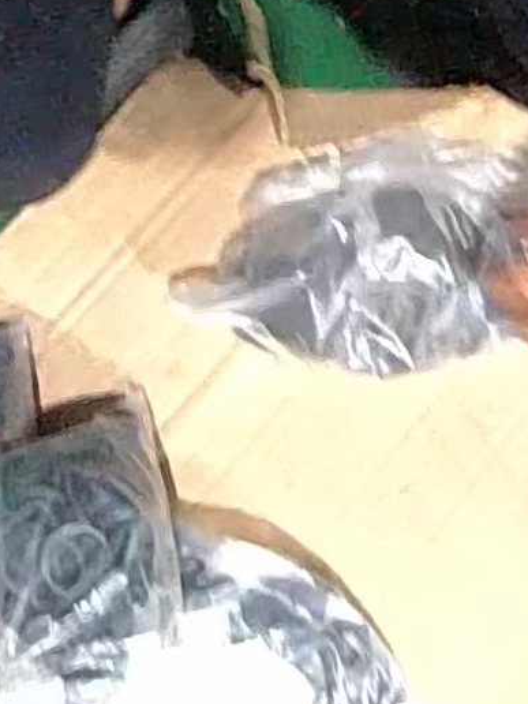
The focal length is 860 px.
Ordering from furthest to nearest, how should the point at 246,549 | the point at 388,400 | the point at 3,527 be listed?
the point at 388,400 → the point at 246,549 → the point at 3,527

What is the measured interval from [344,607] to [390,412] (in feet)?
0.352

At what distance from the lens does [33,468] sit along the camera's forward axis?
422 millimetres

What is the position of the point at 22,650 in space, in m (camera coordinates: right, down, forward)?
(-0.104, 0.127, 0.376)

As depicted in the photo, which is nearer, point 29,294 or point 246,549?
point 246,549

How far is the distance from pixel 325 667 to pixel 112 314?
0.227 metres

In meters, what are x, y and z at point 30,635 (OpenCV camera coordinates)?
(-0.101, 0.122, 0.379)

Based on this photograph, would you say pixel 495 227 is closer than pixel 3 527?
No

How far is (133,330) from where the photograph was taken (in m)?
0.513

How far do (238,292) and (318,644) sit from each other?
181mm

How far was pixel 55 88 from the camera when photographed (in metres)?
0.484

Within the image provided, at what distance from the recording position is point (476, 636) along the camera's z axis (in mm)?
461

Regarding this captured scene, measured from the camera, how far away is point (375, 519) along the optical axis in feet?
1.562

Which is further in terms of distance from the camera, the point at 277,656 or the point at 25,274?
the point at 25,274

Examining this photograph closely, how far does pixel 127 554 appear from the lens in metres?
0.394

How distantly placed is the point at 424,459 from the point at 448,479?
0.016 m

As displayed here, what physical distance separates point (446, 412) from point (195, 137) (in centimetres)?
22.7

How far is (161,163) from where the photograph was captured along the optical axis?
53.0 centimetres

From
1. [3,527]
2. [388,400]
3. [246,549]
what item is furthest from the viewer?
[388,400]

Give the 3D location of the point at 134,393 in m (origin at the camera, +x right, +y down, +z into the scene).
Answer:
(-0.074, 0.023, 0.492)

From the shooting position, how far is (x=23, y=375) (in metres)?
0.484

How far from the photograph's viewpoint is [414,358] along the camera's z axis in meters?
0.467

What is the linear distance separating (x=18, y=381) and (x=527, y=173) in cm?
30.0
